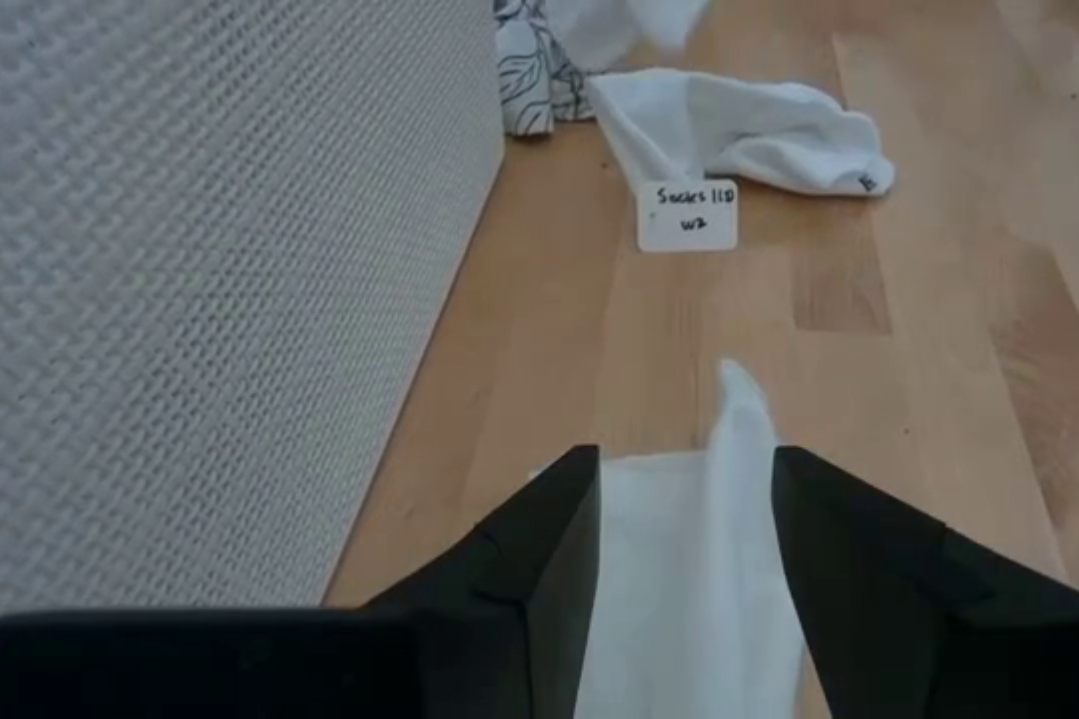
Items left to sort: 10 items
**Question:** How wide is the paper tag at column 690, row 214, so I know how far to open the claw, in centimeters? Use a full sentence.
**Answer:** Edge to edge, the paper tag at column 690, row 214 spans 3.3 centimeters.

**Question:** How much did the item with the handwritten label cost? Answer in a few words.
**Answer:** Can't tell from the photo.

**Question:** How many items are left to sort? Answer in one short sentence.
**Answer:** There are 10 items left to sort.

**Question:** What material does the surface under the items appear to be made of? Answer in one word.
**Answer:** Wood

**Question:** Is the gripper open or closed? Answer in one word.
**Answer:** Open

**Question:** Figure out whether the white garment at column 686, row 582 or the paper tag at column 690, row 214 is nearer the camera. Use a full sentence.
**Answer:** When the paper tag at column 690, row 214 and the white garment at column 686, row 582 are compared by distance to the camera, the closer is the white garment.

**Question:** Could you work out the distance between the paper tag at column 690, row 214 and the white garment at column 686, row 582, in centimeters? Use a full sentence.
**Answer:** The paper tag at column 690, row 214 and the white garment at column 686, row 582 are 18.4 centimeters apart.

